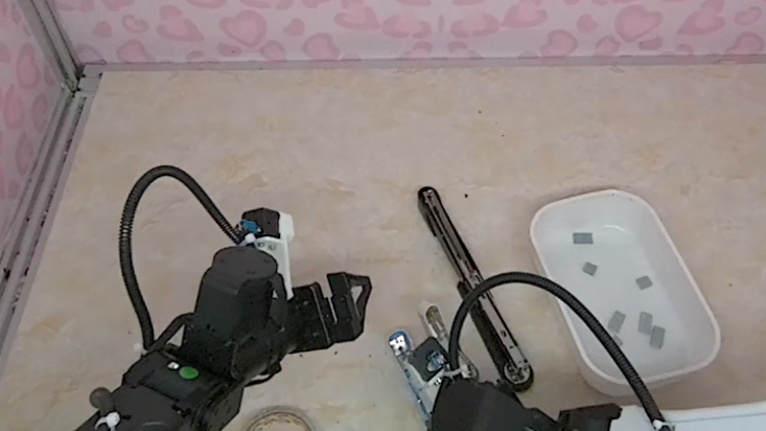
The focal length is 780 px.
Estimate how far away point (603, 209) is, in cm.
99.0
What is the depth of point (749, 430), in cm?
51.3
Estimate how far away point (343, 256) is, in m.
1.03
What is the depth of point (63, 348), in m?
0.95
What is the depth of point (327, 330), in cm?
75.9
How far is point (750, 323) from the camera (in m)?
0.96
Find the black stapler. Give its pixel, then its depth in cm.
(430, 202), 103.9 cm
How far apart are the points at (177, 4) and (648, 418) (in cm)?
89.7
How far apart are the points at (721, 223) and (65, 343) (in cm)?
85.2
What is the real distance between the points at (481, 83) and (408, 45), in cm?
13.2
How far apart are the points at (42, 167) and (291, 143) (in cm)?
38.0
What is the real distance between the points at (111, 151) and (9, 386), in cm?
35.1
